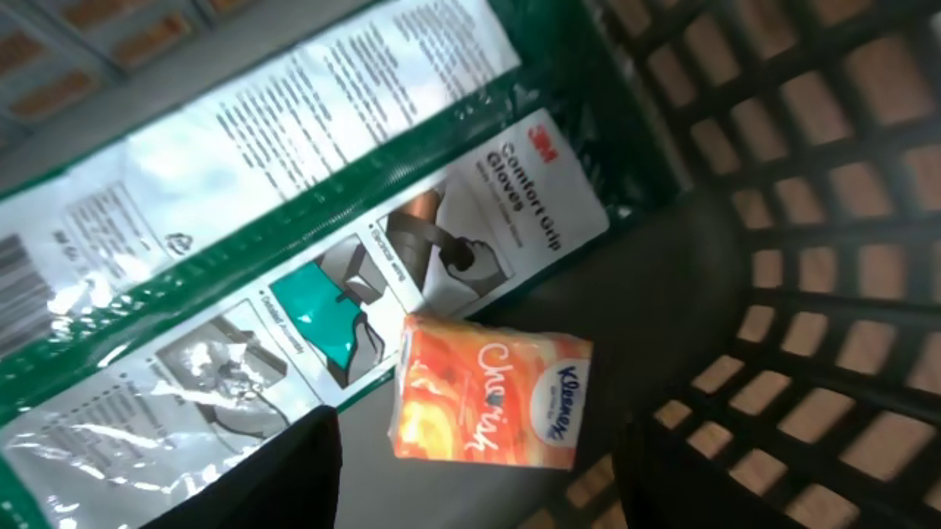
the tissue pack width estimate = 2.0 inches
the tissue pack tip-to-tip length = 2.9 inches
